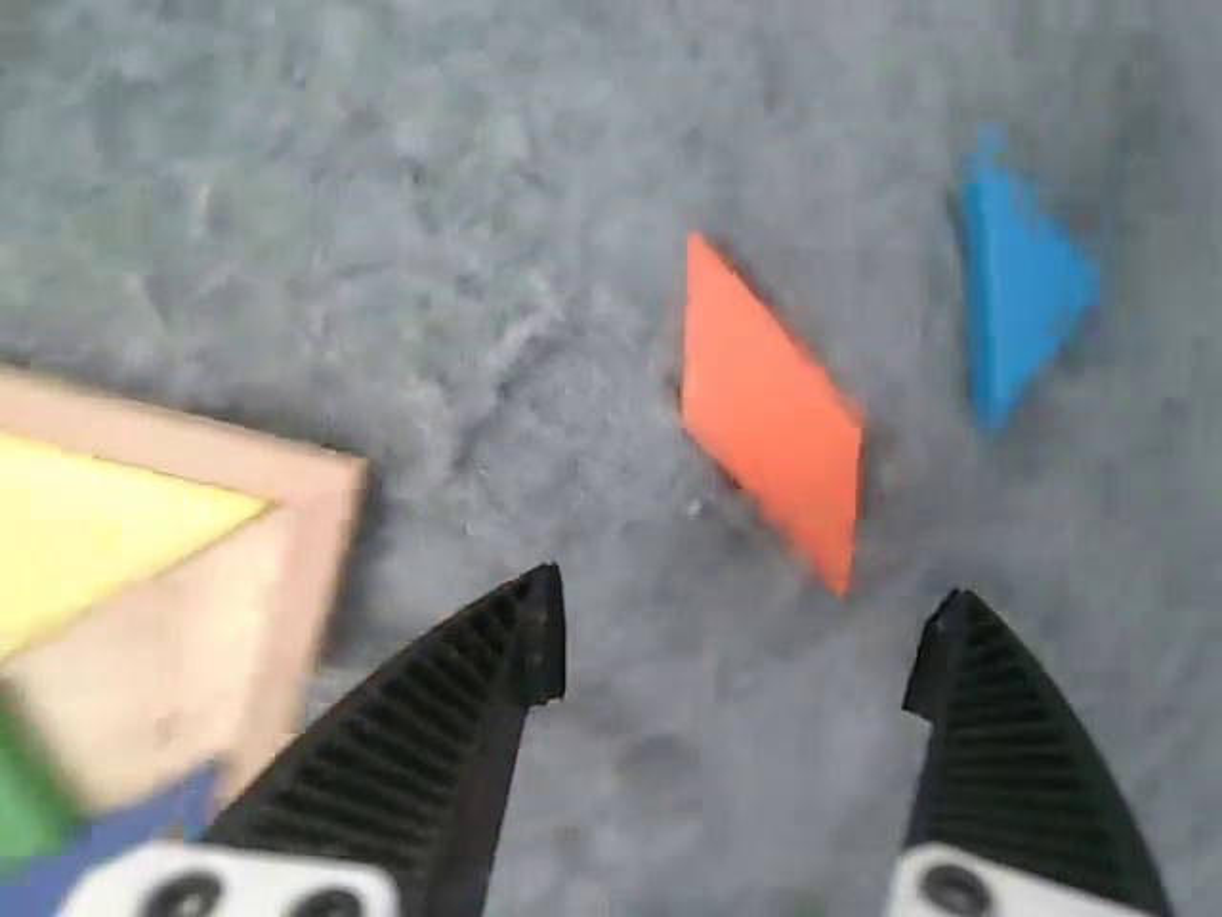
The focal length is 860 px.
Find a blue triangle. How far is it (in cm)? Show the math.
Position in the image: (1016, 277)
Opposite edges: (965, 280), (1097, 272)
Span in the image = √((1097 - 965)² + (280 - 272)²) = 132 px
True span ≈ 2.8 cm
Distance from the camera = focal length × true span / span in the image = 860 × 2.8 / 132 = 18.2 cm
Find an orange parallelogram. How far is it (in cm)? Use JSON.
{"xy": [774, 409], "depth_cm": 17.1}
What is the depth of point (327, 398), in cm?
16.9
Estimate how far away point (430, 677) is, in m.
0.10
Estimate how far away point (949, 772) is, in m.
0.09
